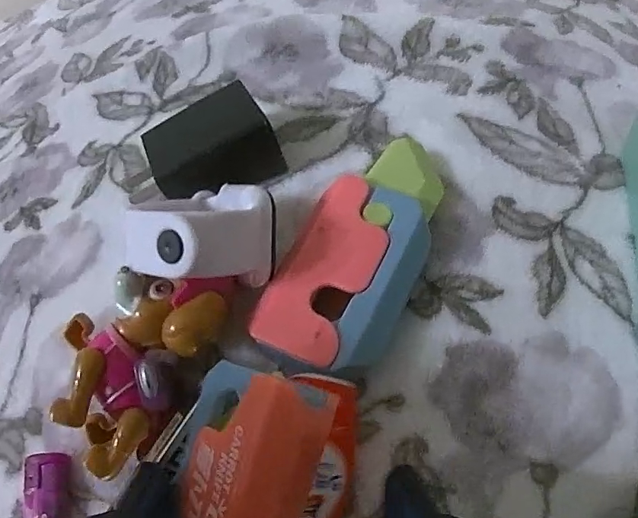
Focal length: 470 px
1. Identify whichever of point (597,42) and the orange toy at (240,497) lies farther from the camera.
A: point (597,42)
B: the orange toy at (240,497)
A
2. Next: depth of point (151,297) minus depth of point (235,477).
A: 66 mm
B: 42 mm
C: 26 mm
B
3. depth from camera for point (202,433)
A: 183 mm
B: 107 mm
B
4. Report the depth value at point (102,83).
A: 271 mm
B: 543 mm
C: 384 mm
A
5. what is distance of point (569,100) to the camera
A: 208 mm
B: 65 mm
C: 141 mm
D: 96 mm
A
